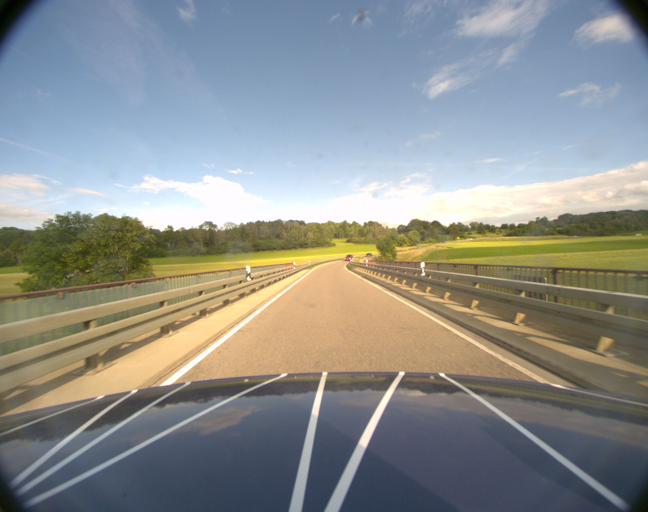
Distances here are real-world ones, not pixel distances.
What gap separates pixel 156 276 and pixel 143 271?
2157mm

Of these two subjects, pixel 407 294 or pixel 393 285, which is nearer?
pixel 407 294

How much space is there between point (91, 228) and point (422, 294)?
32019 mm

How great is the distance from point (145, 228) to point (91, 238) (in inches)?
209

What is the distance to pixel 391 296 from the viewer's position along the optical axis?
9.42 m

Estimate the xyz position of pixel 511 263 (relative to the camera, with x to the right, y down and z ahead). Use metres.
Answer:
(57.25, 1.37, 70.04)

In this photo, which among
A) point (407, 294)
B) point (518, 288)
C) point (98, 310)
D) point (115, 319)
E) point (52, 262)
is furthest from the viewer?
point (52, 262)

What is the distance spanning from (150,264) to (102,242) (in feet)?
21.3

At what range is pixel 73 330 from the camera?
275cm

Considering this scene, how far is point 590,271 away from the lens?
172 ft

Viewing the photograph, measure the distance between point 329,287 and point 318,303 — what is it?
453 cm

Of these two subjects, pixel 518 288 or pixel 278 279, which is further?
pixel 278 279

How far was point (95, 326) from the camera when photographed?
300 cm

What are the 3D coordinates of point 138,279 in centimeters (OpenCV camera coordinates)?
(-1945, 221, 2374)

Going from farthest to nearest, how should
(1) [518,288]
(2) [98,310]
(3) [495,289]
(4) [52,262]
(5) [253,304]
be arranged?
(4) [52,262] > (5) [253,304] > (3) [495,289] > (1) [518,288] > (2) [98,310]

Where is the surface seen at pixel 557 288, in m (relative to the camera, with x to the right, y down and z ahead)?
(4.63, 0.60, 4.54)

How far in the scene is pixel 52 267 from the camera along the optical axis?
2121 centimetres

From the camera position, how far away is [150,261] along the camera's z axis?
28.0 metres

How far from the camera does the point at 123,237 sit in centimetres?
2390

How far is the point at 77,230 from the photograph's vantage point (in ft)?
82.4

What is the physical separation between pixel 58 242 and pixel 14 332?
29.8m

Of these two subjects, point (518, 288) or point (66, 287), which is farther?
point (66, 287)

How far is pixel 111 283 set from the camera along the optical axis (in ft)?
74.6
